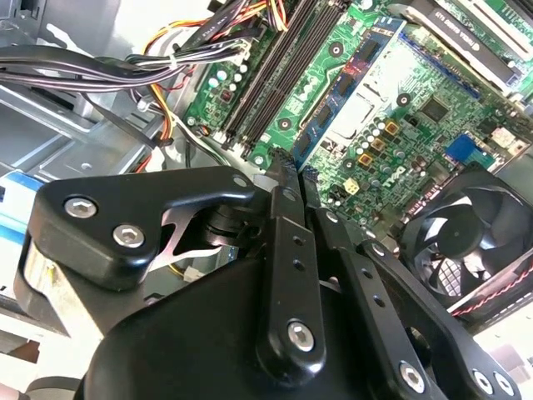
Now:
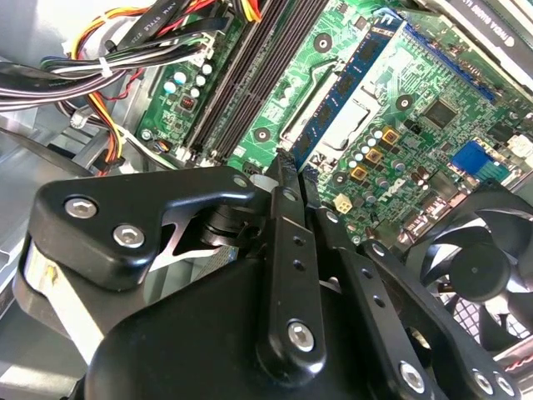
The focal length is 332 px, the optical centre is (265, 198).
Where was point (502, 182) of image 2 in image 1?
[488, 169]
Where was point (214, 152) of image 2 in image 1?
[245, 137]
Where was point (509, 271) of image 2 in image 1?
[483, 232]
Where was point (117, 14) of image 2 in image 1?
[179, 25]
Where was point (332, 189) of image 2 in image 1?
[343, 174]
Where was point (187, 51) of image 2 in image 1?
[231, 52]
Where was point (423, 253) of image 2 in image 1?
[418, 227]
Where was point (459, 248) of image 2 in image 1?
[446, 219]
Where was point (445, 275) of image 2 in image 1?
[434, 243]
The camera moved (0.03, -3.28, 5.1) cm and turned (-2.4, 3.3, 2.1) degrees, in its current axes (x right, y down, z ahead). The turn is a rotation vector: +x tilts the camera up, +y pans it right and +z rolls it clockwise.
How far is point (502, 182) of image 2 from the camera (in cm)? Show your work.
In image 1: (488, 169)
Lens distortion: small
Without the rotation = (488, 169) rotated by (2.4, -3.3, -2.1) degrees = (461, 149)
Parallax in x = 461 - 502 = -41 px
Pixels from centre = 461 - 265 = 196 px
Depth = (focal length · move right - pixels from centre · move ahead) / parallax = (332 · 0.03 - 196 · 5.1) / (-41) = (9.96 - 999.6) / (-41) = -989.64 / (-41) = 24.1 cm
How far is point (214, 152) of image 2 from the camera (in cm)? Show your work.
In image 1: (245, 137)
Lens distortion: small
Without the rotation = (245, 137) rotated by (2.4, -3.3, -2.1) degrees = (223, 123)
Parallax in y = 123 - 152 = -29 px
Pixels from centre = 123 - 198 = -75 px
Depth = (focal length · move down - pixels from centre · move ahead) / parallax = (332 · (-3.28) - (-75) · 5.1) / (-29) = (-1088.96 - (-382.5)) / (-29) = -706.46 / (-29) = 24.4 cm
